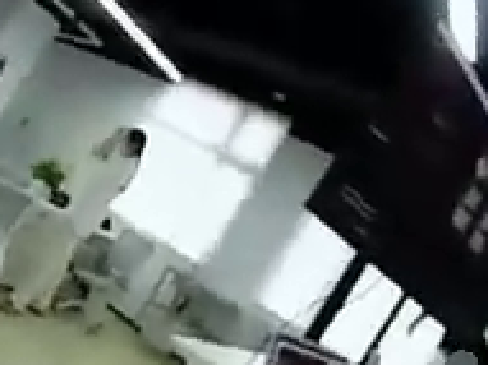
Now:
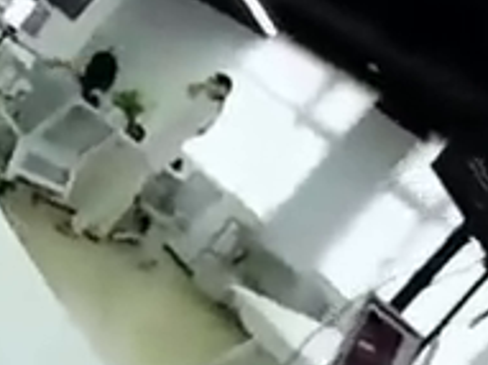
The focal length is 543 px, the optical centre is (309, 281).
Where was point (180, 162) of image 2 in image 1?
[108, 221]
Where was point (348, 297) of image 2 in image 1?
[286, 326]
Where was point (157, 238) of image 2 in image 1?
[99, 301]
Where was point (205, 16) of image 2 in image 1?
[110, 72]
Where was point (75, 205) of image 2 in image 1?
[10, 282]
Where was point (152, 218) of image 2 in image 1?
[89, 282]
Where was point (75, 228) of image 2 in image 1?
[16, 305]
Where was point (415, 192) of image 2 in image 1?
hidden
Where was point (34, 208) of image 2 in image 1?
out of view
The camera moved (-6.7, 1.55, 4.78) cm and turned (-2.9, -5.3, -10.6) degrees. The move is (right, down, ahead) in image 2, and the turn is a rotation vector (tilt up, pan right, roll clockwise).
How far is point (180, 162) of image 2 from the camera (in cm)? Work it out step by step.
Match in image 1: (108, 221)
Lens distortion: too large to triangulate
Depth ≈ 489.4 cm
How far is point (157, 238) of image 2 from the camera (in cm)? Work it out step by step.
Match in image 1: (99, 301)
Lens distortion: too large to triangulate
Depth ≈ 458.9 cm
